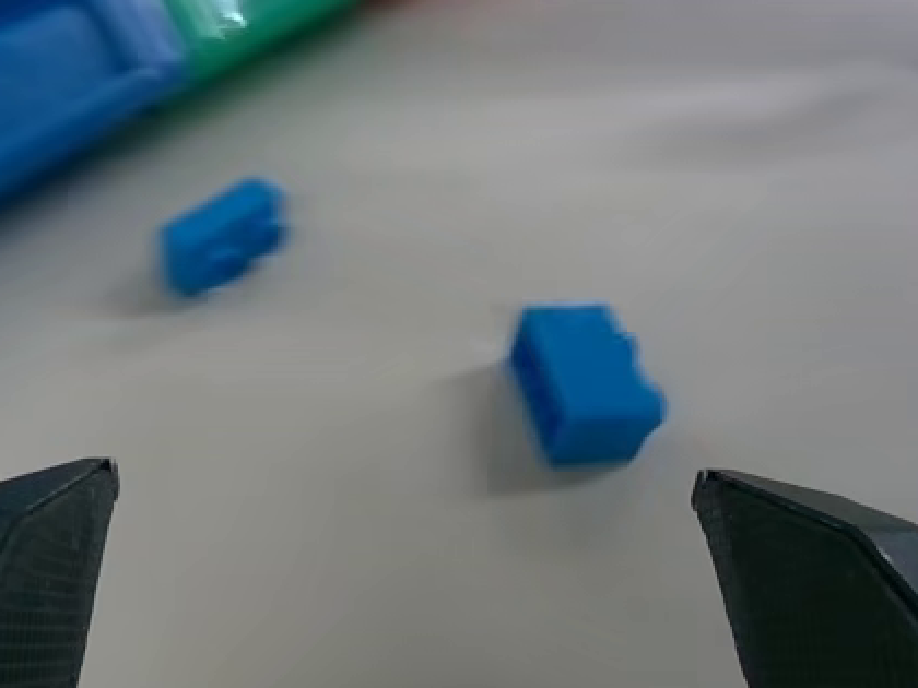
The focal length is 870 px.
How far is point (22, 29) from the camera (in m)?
0.199
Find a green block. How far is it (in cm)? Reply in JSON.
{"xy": [232, 5], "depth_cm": 23.5}
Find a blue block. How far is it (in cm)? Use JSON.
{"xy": [589, 394], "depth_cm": 16.1}
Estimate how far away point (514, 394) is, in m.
0.173
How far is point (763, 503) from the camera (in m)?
0.087
